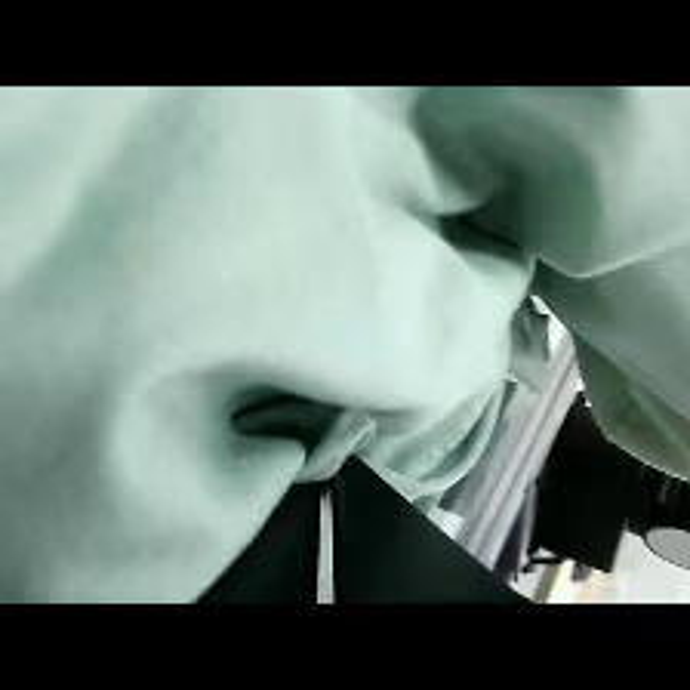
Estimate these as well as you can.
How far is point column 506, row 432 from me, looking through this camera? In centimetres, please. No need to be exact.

roughly 54 centimetres

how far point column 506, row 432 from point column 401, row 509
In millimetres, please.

roughly 425 millimetres

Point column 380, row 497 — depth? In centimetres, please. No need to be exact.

roughly 14 centimetres

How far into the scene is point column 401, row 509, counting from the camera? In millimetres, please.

roughly 132 millimetres

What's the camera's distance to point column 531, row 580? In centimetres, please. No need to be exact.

roughly 70 centimetres

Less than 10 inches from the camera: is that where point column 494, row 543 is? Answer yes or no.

no

